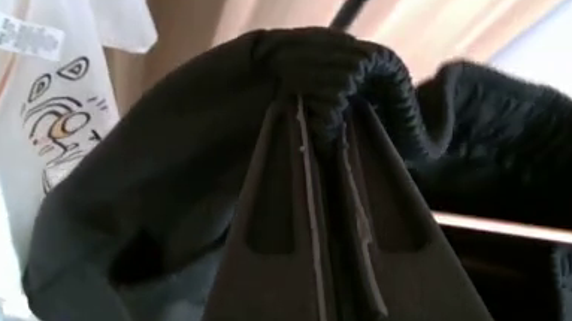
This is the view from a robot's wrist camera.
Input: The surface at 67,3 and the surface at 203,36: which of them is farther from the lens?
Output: the surface at 203,36
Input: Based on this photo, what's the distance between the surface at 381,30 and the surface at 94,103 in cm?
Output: approx. 62.3 cm
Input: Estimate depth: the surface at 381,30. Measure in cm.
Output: approx. 97.7 cm
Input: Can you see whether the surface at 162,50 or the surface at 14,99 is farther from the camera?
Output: the surface at 162,50
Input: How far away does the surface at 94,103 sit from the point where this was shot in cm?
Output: approx. 55.7 cm
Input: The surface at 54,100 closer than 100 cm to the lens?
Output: yes
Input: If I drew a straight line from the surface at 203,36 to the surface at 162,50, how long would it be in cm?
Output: approx. 7.8 cm
